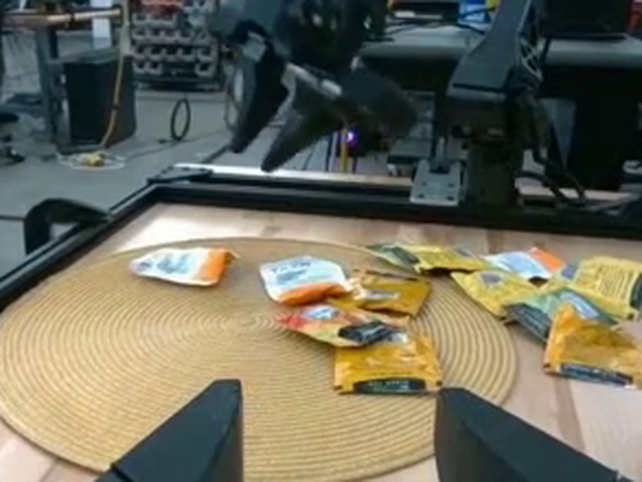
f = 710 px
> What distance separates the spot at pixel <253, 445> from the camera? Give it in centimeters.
36.4
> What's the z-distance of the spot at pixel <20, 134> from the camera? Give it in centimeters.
358.1
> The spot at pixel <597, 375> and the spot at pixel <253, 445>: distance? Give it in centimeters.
22.0
